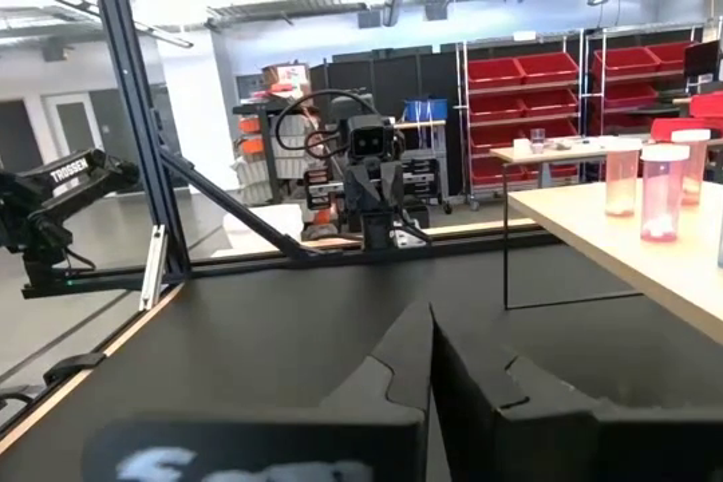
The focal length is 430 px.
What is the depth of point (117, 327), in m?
0.61
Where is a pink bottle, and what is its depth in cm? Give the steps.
Position in the image: (664, 155)
Endpoints: (666, 145), (666, 241)
Size in pixels = 241 − 145 = 96 px
True size ≈ 6.4 cm
Distance from the camera = focal length × true size ÷ size in pixels = 430 × 6.4 ÷ 96 = 28.7 cm
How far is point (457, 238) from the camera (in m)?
0.81
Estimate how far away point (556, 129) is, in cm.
452.4
